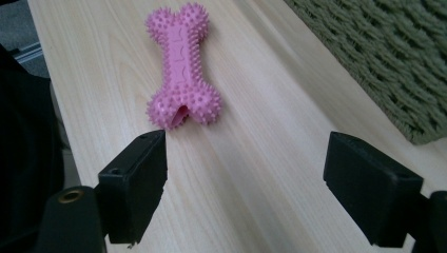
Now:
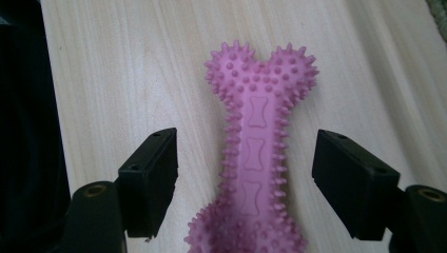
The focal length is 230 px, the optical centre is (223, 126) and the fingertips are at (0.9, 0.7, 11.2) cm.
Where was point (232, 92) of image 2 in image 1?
[161, 30]
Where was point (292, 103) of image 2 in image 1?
[198, 30]
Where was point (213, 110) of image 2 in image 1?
[156, 56]
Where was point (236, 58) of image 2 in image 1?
[160, 13]
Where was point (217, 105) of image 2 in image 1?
[157, 48]
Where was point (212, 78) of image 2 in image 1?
[149, 28]
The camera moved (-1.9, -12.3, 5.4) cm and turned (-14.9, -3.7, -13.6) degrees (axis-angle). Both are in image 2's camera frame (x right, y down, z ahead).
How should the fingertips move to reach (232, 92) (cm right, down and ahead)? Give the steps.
Match in image 1: (161, 30)
Lens distortion: small
Corrected for the turn = (161, 30) rotated by (14.9, 3.7, 13.6) degrees = (203, -61)
Disparity in y = -61 - 92 = -153 px
Pixels from centre = -61 - 126 = -187 px
Depth = (focal length · move down - pixels from centre · move ahead) / disparity = (230 · (-12.3) - (-187) · 5.4) / (-153) = (-2829 - (-1009.8)) / (-153) = -1819.2 / (-153) = 11.9 cm
Right of the camera = (x - centre x) · depth / focal length = (232 - 223) · 11.9 / 230 = 0.5 cm
Down from the camera = (y - centre y) · depth / focal length = (92 - 126) · 11.9 / 230 = -1.8 cm
From the fingertips = (right, down, depth) - fingertips = (0.5, -1.8, 11.9) - (0.9, 0.7, 11.2) = (-0.4, -2.5, 0.7) cm
If I closed now, would that point be between the fingertips? no
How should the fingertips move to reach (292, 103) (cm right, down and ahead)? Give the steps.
Match in image 1: (198, 30)
Lens distortion: small
Corrected for the turn = (198, 30) rotated by (14.9, 3.7, 13.6) degrees = (245, -52)
Disparity in y = -52 - 103 = -155 px
Pixels from centre = -52 - 126 = -178 px
Depth = (focal length · move down - pixels from centre · move ahead) / disparity = (230 · (-12.3) - (-178) · 5.4) / (-155) = (-2829 - (-961.2)) / (-155) = -1867.8 / (-155) = 12.1 cm
Right of the camera = (x - centre x) · depth / focal length = (292 - 223) · 12.1 / 230 = 3.6 cm
Down from the camera = (y - centre y) · depth / focal length = (103 - 126) · 12.1 / 230 = -1.2 cm
From the fingertips = (right, down, depth) - fingertips = (3.6, -1.2, 12.1) - (0.9, 0.7, 11.2) = (2.7, -1.9, 0.9) cm
If I closed now, would that point be between the fingertips? maybe
